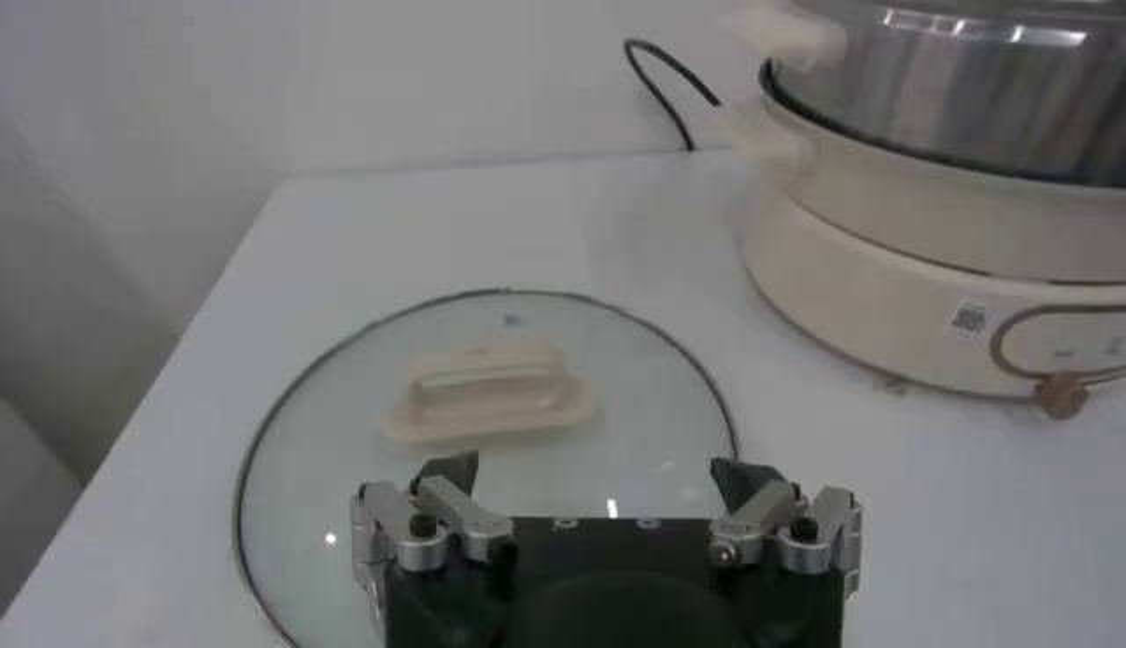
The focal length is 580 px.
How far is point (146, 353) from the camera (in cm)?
70.3
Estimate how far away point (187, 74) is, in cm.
53.7
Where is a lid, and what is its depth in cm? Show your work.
Location: (616, 462)
Endpoints: (235, 535), (695, 363)
Apparent size = sqrt((695 - 235)**2 + (535 - 363)**2) = 491 px
Real size ~ 27.9 cm
Depth = focal length * real size / apparent size = 580 * 27.9 / 491 = 33.0 cm
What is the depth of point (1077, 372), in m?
0.326
